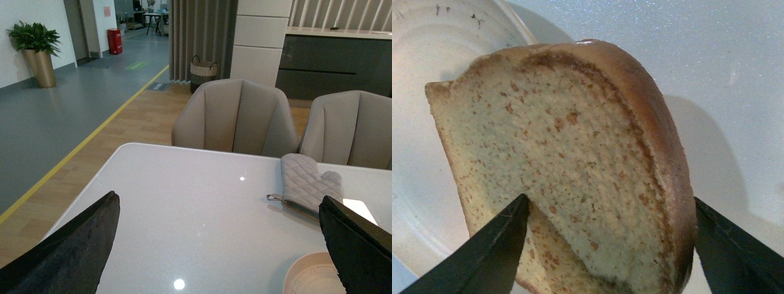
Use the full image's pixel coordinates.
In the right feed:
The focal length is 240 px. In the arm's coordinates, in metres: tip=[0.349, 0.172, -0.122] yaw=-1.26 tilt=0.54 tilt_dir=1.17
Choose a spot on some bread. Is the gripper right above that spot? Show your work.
Bread: at (575, 165)
Going straight down, the gripper lands at: (607, 204)
Gap right in the picture ≈ -0.004 m
Gap up in the picture ≈ 0.021 m
Picture right, in the arm's axes = (cos(yaw), sin(yaw)) = (cos(-1.26), sin(-1.26)) = (0.306, -0.952)
Picture up, in the arm's axes = (-sin(yaw), cos(yaw)) = (0.952, 0.306)
Move = gap right * picture right + gap up * picture up = -0.004 * (0.306, -0.952) + 0.021 * (0.952, 0.306) = (0.019, 0.010) m
Goal = tip + move = (0.349, 0.172) + (0.019, 0.010) = (0.368, 0.182) m
Distance to move = sqrt(0.019^2 + 0.010^2) = 0.021 m
Lined up (within 0.02 m)? 0.021 >= 0.02, so no
